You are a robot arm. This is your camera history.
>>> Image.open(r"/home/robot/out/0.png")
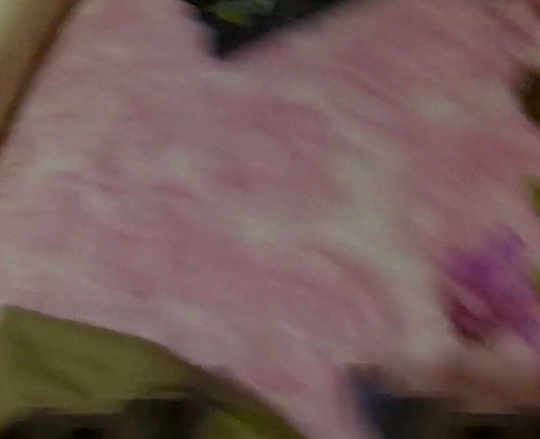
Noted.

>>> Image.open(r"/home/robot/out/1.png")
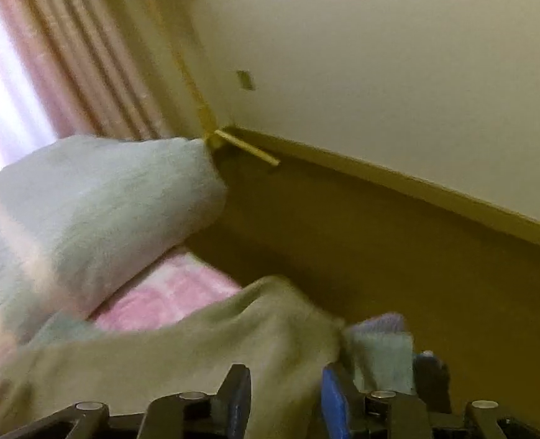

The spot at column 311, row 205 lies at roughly 160 cm from the camera.
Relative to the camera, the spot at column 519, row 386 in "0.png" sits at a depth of 20 cm.
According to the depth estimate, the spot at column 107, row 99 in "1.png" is 163 cm from the camera.
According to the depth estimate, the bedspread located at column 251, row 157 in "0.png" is 33 cm from the camera.
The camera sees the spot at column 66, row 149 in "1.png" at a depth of 89 cm.
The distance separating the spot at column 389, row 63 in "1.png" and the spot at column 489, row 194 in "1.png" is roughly 45 cm.
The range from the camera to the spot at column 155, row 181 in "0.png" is 38 cm.
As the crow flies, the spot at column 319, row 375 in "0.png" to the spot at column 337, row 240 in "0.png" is 8 cm.
